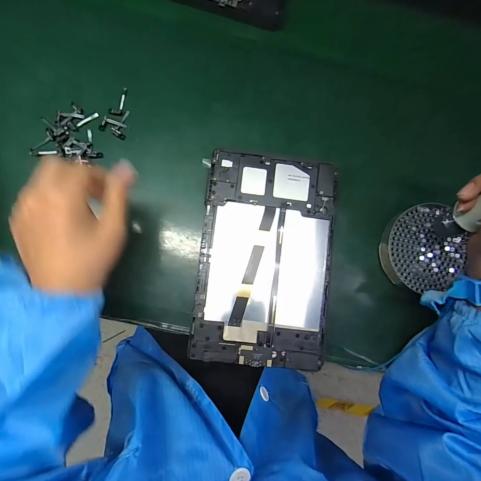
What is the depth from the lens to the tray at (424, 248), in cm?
33.5
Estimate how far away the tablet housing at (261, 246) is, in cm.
30.2
